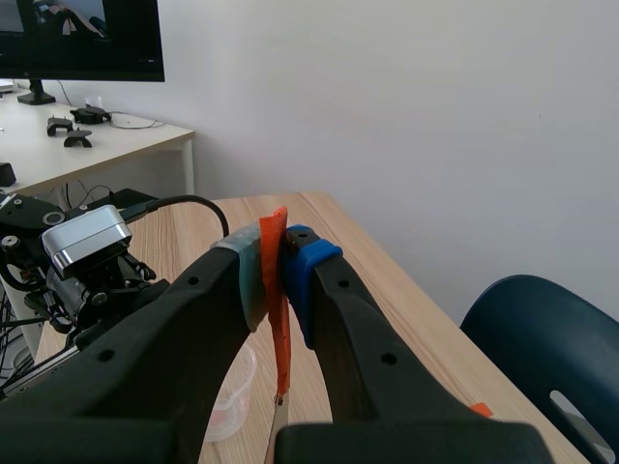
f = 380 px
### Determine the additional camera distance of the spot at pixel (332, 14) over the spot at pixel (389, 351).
About 0.874 m

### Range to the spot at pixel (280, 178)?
About 1.234 m

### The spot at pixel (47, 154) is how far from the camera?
About 1.075 m

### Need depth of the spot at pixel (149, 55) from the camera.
About 1.204 m

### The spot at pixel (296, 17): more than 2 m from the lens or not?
No

